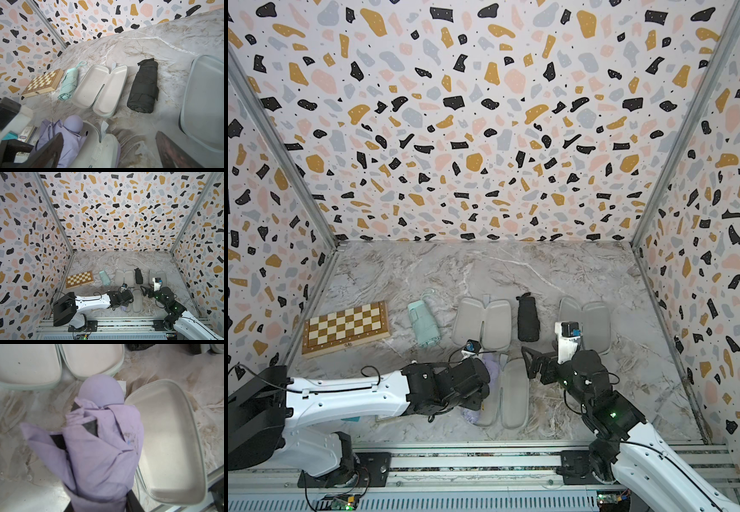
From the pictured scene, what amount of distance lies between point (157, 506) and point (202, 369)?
0.968ft

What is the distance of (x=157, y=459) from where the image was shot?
6.63 inches

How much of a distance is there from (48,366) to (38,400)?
1.99 inches

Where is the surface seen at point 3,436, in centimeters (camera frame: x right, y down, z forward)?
(-15.4, 1.1, 12.3)

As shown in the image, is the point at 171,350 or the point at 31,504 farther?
the point at 171,350

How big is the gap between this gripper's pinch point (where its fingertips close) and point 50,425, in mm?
116

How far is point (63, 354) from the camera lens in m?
0.14

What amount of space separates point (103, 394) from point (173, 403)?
125 mm

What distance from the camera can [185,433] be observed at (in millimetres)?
151

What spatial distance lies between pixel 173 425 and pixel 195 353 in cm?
17.2

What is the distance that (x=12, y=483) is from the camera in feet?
0.40

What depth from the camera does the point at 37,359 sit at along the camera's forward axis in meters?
0.14

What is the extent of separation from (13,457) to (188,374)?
13.92 inches

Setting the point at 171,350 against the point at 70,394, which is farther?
the point at 171,350

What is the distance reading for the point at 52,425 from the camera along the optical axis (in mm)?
141

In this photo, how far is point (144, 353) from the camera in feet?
0.64

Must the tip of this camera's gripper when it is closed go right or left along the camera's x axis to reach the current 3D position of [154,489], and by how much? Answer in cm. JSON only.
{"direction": "right", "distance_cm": 8.4}

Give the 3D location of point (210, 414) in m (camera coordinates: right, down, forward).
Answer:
(0.224, -0.029, 0.233)

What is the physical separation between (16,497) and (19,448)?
6.6 centimetres

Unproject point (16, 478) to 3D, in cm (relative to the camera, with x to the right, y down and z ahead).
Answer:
(-13.7, 6.7, 12.3)

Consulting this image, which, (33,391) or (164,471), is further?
(164,471)

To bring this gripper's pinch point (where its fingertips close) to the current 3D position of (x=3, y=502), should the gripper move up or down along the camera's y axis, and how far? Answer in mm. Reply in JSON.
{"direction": "down", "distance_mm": 42}

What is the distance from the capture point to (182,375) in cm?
21.8

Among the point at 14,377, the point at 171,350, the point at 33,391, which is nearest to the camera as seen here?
the point at 14,377

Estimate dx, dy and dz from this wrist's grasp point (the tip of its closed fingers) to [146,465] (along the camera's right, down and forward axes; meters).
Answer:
(0.067, 0.010, 0.079)

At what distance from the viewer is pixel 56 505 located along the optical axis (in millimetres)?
134

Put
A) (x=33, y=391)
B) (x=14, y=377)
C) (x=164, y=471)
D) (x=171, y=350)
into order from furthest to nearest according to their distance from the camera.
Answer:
(x=171, y=350) → (x=164, y=471) → (x=33, y=391) → (x=14, y=377)
